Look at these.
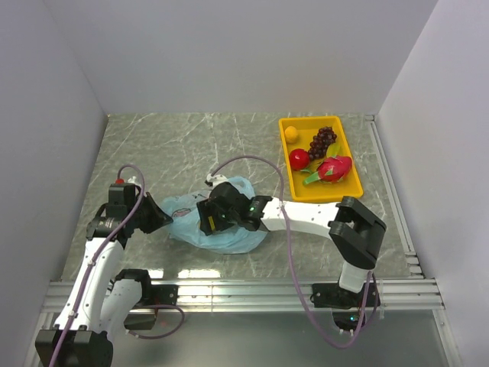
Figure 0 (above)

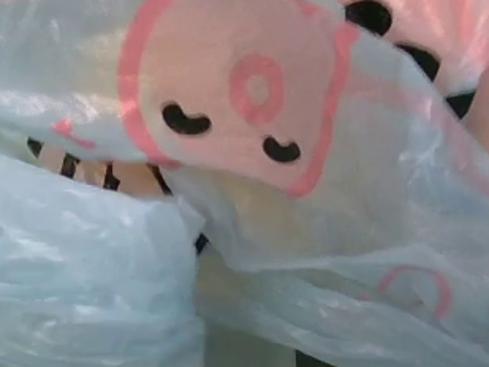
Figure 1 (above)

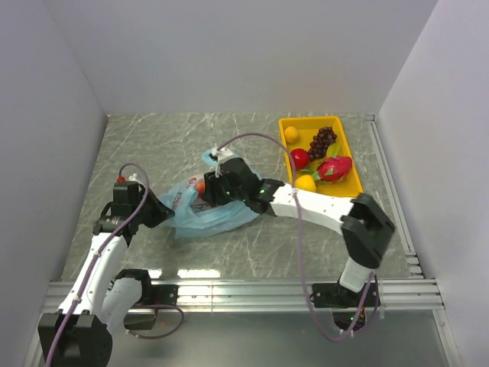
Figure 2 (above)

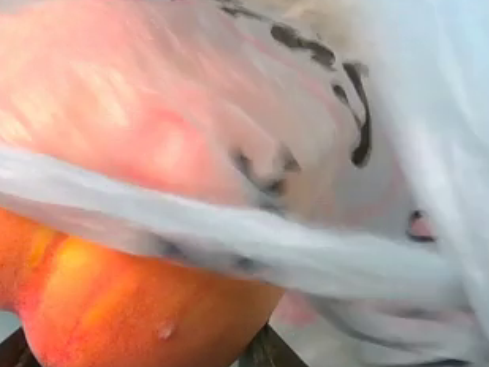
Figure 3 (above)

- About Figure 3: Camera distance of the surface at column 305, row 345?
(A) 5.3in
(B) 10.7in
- (B)
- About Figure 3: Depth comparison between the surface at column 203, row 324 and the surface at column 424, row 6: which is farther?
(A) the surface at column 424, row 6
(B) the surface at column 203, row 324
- (A)
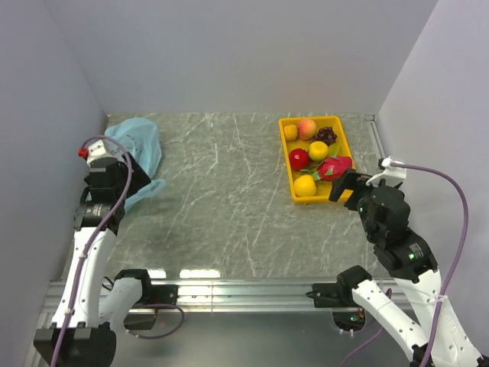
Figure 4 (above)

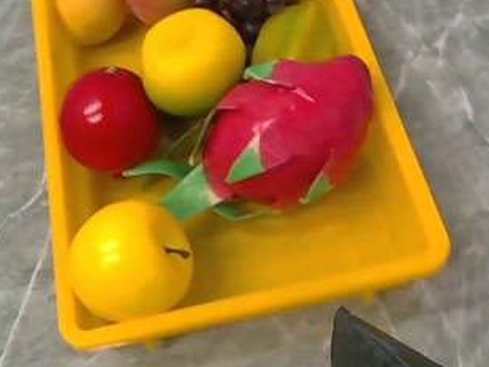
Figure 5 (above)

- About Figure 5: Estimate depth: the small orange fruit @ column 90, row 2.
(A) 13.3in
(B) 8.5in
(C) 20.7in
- (C)
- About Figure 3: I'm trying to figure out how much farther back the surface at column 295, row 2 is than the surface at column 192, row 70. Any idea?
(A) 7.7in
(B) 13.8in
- (A)
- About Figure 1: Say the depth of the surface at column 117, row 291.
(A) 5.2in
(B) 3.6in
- (B)
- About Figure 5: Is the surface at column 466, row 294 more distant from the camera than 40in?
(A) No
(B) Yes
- (A)
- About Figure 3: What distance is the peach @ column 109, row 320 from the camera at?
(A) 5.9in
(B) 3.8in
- (B)
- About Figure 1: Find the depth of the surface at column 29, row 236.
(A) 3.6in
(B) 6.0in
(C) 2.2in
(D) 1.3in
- (A)
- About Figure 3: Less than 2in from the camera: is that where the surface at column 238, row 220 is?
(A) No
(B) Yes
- (A)
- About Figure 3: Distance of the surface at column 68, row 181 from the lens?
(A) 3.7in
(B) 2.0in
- (A)
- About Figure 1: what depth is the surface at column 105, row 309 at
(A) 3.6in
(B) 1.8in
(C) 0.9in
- (A)
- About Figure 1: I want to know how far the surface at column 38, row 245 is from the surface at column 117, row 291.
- 0.5in
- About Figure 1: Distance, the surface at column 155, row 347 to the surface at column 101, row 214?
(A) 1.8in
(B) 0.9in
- (B)
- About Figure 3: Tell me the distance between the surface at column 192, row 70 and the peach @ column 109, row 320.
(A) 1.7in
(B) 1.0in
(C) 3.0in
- (A)
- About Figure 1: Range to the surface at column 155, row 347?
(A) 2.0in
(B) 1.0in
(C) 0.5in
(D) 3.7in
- (D)
